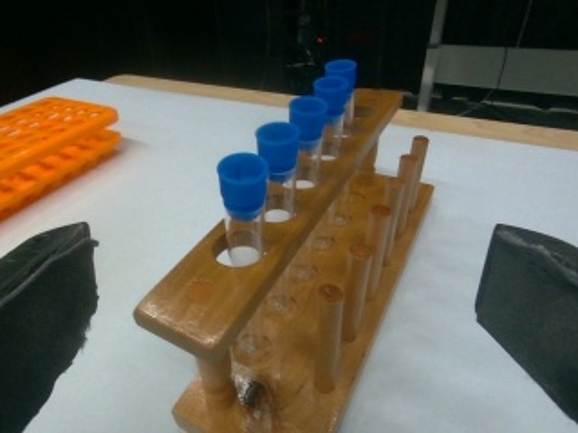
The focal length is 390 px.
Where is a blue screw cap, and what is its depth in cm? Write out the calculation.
Location: (307, 107)
Endpoints: (307, 96), (307, 141)
Span in the image = 141 − 96 = 45 px
Physical span ≈ 2.0 cm
Distance = focal length × physical span / span in the image = 390 × 2.0 / 45 = 17.3 cm
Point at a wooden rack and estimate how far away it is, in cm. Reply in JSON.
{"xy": [201, 305], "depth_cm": 13.4}
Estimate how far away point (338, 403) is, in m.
0.173
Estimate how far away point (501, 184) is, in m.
0.323
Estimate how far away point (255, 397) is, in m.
0.177
